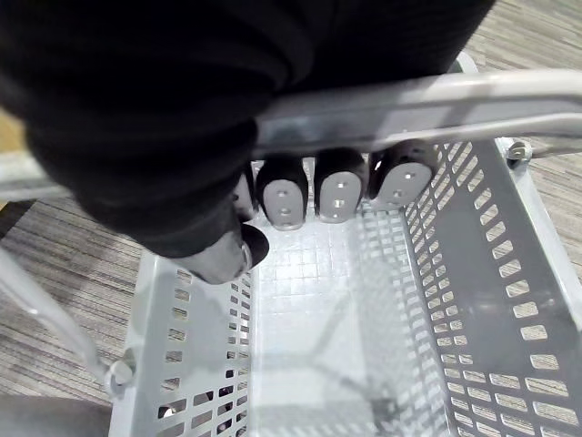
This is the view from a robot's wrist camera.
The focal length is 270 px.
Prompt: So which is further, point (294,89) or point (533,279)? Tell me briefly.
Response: Comparing point (294,89) with point (533,279), the object at greater depth is point (533,279).

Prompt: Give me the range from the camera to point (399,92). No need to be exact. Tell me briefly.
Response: Point (399,92) has a depth from the camera of 66 mm.

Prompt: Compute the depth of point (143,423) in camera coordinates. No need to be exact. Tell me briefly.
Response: The distance between the lens and point (143,423) is 141 mm.

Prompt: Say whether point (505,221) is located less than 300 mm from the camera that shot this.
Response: yes

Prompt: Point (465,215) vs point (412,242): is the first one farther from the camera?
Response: no

